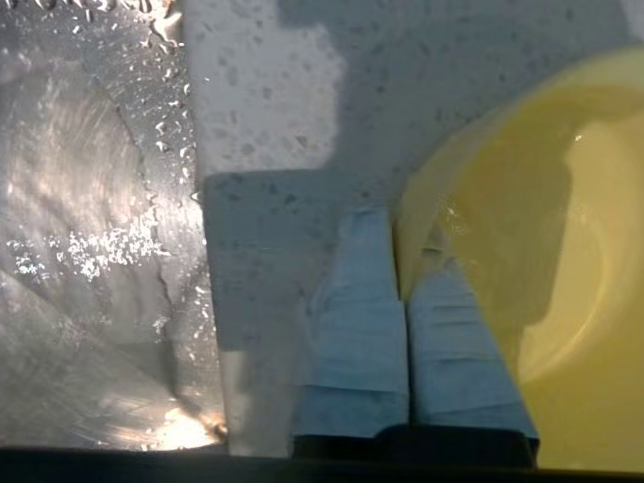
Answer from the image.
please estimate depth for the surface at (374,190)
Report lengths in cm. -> Approximately 14.4 cm.
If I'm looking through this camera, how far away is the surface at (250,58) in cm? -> Approximately 13.8 cm.
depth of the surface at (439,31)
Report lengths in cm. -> Approximately 13.8 cm.
